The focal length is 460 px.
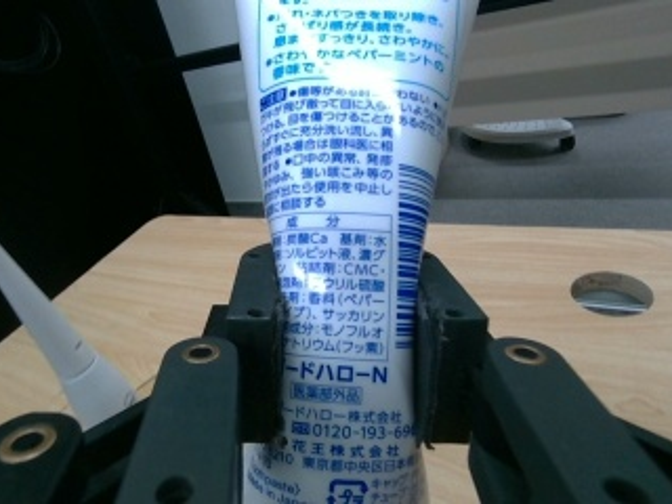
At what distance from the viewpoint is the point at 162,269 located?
1.669 feet

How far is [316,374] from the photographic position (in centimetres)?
8.1

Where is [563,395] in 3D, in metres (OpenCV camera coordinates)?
(0.031, 0.020, 0.066)

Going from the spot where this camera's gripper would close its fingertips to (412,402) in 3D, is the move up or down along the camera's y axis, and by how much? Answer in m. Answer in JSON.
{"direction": "down", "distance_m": 0.019}

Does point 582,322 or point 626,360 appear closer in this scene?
point 626,360

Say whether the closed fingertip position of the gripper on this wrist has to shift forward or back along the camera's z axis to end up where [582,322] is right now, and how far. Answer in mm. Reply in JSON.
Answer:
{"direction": "forward", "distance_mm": 216}

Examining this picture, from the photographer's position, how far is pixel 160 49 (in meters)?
1.303

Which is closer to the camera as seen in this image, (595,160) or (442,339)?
(442,339)

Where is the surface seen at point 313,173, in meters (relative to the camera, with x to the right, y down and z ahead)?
(-0.004, -0.014, 0.082)

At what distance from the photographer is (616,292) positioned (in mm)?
345

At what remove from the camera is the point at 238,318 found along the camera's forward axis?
7.4cm

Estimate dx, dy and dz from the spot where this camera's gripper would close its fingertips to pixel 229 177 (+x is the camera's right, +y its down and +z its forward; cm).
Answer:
(-37.9, -27.5, 149.0)

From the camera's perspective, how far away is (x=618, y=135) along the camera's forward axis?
5.502 feet

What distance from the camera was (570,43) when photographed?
3.732 feet

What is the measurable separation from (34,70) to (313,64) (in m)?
1.358

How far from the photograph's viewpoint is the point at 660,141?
1.585m

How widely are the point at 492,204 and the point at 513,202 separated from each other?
0.199 ft

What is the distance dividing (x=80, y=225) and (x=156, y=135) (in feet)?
1.167

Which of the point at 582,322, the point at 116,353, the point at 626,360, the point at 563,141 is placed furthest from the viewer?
the point at 563,141

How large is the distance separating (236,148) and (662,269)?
1.364 metres

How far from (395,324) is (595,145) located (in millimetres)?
1836

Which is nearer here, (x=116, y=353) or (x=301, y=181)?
(x=301, y=181)

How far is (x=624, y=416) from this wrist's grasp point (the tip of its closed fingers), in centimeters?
23.8

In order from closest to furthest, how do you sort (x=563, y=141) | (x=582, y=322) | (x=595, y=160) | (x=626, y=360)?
(x=626, y=360) → (x=582, y=322) → (x=595, y=160) → (x=563, y=141)

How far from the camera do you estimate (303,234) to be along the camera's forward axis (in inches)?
3.27

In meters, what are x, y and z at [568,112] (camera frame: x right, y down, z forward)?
(0.596, -0.362, 1.233)

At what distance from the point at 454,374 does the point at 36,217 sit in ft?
4.256
